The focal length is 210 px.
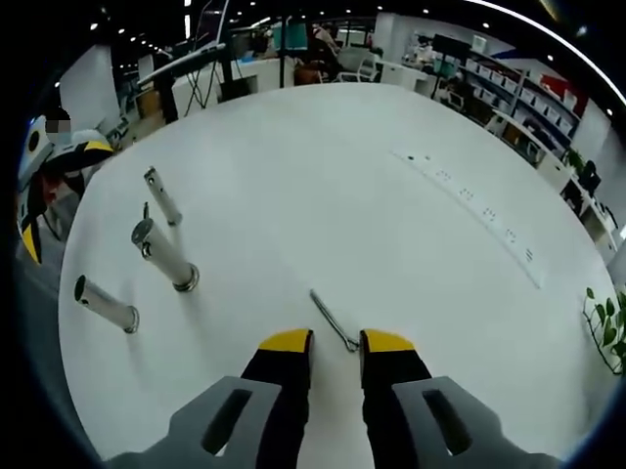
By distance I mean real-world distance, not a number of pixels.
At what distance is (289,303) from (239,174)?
0.17 m

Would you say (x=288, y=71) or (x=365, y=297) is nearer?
(x=365, y=297)

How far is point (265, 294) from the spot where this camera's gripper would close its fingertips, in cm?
5.4

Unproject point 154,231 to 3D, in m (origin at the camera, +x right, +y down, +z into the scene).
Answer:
(-0.101, -0.004, 0.090)

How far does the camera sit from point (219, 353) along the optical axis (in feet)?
0.36

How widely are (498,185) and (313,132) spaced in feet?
1.11

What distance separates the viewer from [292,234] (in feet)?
0.57

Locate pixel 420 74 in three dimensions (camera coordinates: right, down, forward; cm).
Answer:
(149.8, -262.9, 228.9)

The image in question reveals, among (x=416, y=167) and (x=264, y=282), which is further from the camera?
(x=416, y=167)

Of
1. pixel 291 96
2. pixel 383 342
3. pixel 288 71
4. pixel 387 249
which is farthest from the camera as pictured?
pixel 288 71

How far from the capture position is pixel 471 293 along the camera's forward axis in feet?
0.48

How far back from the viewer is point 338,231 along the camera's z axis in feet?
0.58

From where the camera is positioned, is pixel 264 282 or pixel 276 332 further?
pixel 264 282

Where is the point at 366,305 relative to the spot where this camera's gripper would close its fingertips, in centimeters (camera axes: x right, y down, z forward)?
(2.4, -1.5, 1.4)

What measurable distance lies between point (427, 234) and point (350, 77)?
231.1 cm

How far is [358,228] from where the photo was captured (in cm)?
18.1

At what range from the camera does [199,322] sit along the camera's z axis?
0.12 meters

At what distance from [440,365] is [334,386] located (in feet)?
0.25

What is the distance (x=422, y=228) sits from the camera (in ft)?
0.61

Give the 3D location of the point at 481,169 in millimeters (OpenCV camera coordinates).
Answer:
(288, -129, 291)

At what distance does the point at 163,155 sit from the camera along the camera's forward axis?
256mm

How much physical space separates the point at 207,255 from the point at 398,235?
0.547 ft

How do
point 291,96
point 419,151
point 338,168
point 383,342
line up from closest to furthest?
point 383,342
point 338,168
point 419,151
point 291,96

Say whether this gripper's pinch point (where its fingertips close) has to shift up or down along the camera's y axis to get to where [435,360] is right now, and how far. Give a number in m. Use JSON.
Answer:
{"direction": "down", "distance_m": 0.025}

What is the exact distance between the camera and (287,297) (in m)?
0.14

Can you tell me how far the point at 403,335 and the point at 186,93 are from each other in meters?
2.12

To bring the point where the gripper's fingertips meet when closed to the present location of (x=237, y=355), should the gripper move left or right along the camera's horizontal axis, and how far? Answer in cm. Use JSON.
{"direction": "left", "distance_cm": 6.2}
